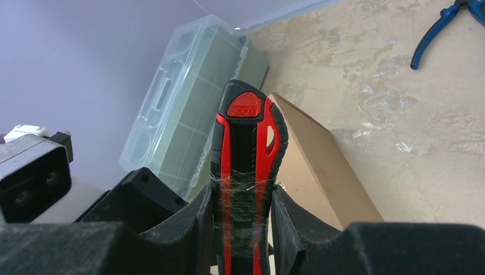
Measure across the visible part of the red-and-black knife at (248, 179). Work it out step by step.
Physical span ≈ 3.3 cm
Edges: (212, 174), (273, 183)
Apparent span = sqrt((273 - 212)^2 + (183 - 174)^2) = 62 px
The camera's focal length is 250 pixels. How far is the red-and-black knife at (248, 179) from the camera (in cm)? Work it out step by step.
Distance = focal length * physical span / apparent span = 250 * 3.3 / 62 = 13.3 cm
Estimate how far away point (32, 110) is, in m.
0.572
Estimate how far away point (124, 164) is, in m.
0.587
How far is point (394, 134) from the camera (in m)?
0.410
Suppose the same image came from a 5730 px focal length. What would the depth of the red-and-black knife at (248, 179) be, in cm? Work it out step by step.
Distance = focal length * physical span / apparent span = 5730 * 3.3 / 62 = 305.0 cm
